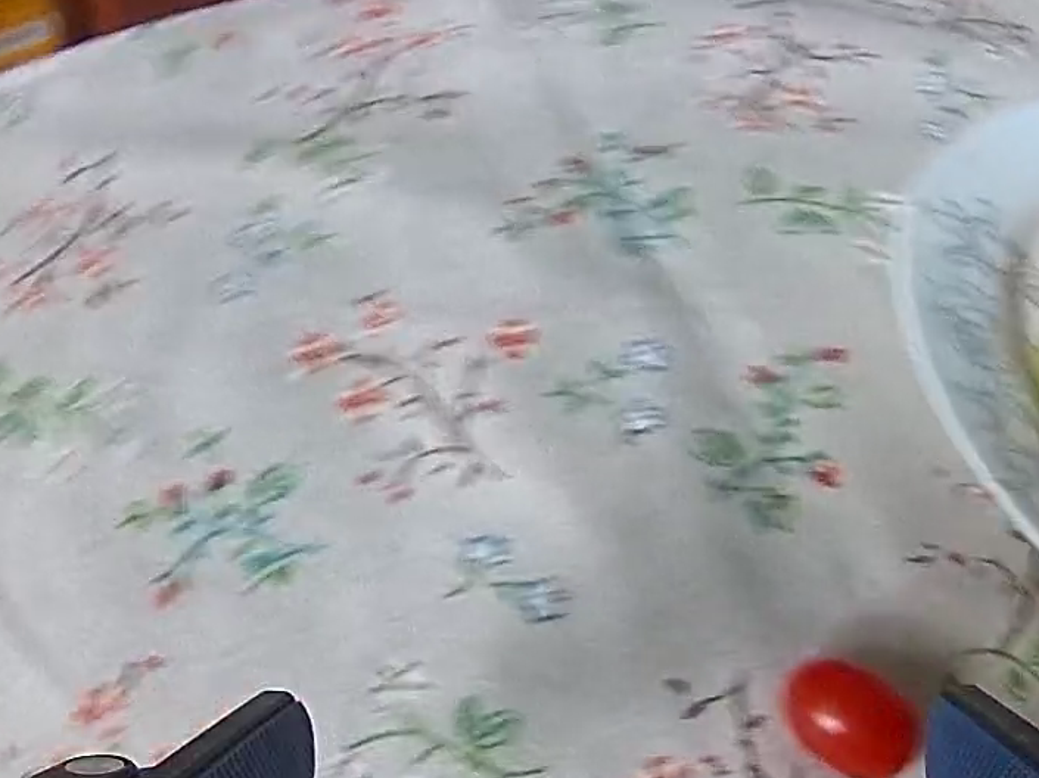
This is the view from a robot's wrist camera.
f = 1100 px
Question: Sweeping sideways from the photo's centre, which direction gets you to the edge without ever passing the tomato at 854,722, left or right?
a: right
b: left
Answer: b

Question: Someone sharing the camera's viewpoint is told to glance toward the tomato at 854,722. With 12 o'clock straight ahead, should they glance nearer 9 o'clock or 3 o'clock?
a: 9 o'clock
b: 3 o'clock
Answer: b

